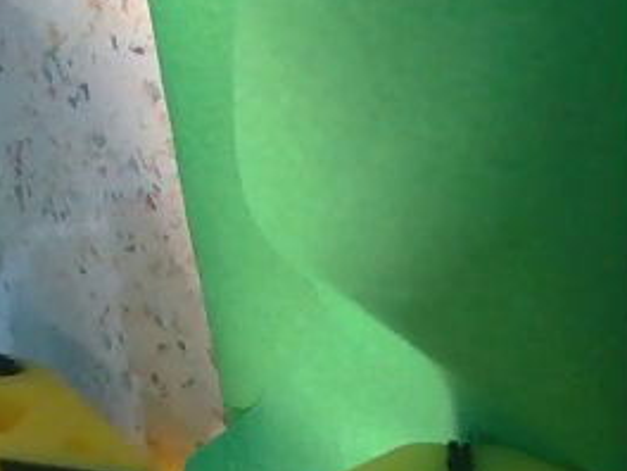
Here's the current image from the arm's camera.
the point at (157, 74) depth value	11.8 cm
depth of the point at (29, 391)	14.5 cm
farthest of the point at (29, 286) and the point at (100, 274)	the point at (29, 286)
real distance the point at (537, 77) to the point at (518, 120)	0.3 cm
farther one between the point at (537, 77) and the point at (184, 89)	the point at (184, 89)
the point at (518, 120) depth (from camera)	6.4 cm
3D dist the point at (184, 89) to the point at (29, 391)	6.0 cm
